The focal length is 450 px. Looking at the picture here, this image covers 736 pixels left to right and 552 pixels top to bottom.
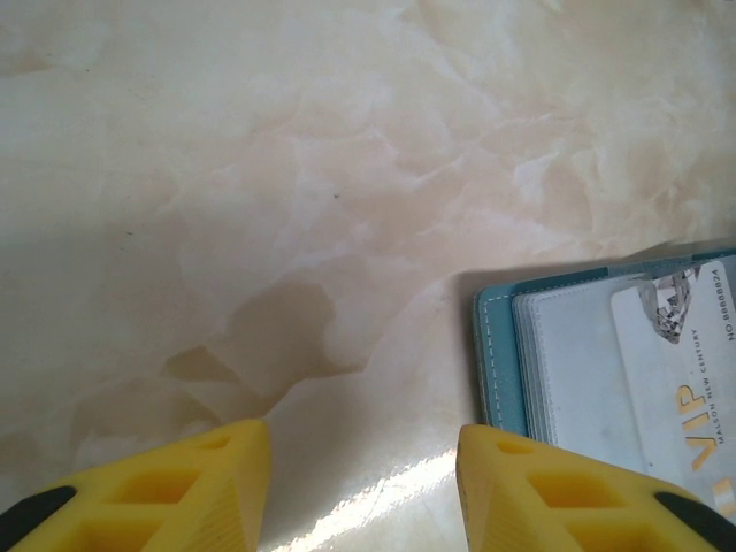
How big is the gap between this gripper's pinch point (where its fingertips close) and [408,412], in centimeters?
2.9

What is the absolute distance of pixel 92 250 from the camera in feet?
0.304

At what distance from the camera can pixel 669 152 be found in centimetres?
17.0

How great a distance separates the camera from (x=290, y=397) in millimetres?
107

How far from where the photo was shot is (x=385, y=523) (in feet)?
0.378

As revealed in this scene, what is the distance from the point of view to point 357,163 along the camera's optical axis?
0.386 ft

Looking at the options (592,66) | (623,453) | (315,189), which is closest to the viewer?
(315,189)

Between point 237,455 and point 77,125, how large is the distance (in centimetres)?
7.4

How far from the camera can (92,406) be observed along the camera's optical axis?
0.091 meters

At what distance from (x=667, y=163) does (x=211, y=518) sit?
0.623 feet

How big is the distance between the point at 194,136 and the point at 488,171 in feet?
0.270

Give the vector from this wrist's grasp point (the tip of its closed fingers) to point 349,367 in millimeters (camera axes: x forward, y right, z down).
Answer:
(20, -4, -12)

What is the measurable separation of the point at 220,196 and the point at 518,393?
0.305 feet

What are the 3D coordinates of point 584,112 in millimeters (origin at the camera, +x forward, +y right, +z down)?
(152, 76, -57)

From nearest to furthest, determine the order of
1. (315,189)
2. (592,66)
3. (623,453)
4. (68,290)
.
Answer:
(68,290)
(315,189)
(623,453)
(592,66)

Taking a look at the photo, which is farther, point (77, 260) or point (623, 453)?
point (623, 453)

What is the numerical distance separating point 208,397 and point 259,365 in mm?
13

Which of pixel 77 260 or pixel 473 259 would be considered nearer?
pixel 77 260

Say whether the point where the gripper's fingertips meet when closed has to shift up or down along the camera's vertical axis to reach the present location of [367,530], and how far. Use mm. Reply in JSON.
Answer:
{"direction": "down", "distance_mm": 29}

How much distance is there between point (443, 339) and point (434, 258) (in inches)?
0.89

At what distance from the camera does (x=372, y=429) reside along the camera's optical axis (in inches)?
4.54

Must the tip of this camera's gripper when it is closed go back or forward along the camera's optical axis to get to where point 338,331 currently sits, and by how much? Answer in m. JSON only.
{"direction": "forward", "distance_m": 0.019}

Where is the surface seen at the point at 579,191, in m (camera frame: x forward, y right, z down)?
(0.149, 0.073, -0.029)

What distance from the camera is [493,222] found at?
134mm

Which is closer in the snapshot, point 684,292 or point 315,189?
point 315,189

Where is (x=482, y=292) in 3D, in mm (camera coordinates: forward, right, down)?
(121, 32, 3)

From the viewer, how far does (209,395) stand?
0.100m
